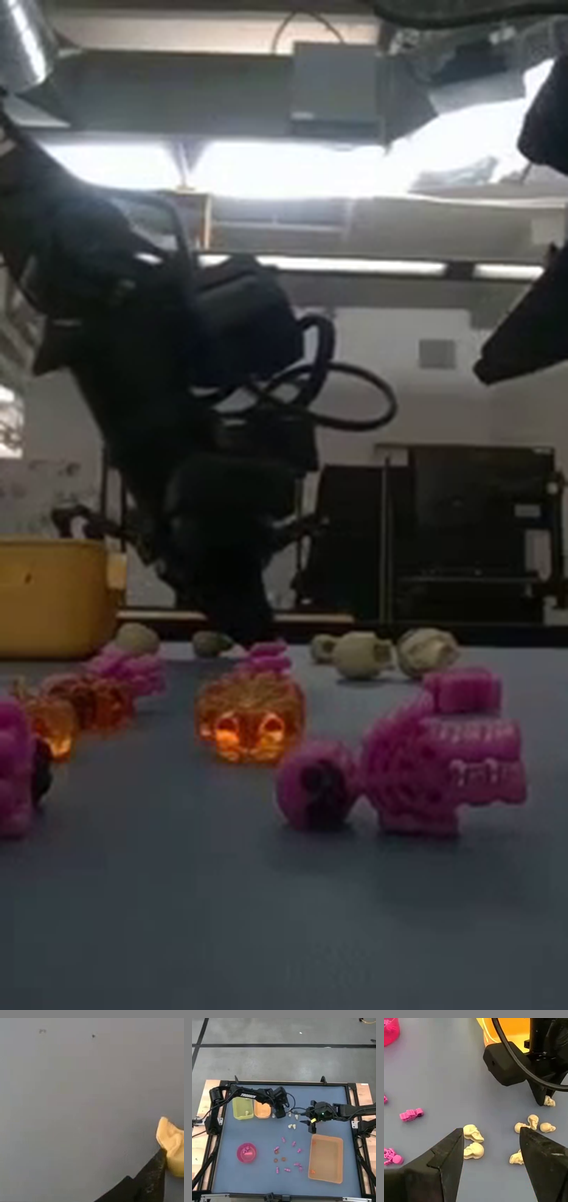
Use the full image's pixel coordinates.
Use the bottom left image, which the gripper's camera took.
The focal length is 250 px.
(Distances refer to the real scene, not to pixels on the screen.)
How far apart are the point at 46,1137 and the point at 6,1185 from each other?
26 millimetres

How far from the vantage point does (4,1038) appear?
0.420 feet

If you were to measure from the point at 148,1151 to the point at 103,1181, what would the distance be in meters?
0.023

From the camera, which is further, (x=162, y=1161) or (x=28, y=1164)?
(x=28, y=1164)

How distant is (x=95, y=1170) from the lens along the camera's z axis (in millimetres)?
110

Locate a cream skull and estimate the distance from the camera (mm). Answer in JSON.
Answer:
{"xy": [177, 1145], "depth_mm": 92}

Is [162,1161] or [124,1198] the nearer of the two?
[124,1198]

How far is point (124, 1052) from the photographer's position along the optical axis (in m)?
0.113

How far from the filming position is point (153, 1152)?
4.13 inches

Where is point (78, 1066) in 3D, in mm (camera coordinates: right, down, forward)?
(-6, -20, 118)

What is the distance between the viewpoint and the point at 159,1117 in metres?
0.106

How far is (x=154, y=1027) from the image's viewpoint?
0.111 meters

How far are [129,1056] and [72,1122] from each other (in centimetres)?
3.8

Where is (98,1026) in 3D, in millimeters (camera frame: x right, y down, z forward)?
(3, -38, 118)

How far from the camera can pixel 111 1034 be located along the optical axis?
11.6cm

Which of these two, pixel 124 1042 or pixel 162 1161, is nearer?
pixel 162 1161

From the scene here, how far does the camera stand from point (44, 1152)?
0.117 metres

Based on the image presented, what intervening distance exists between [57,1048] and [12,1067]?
0.022m
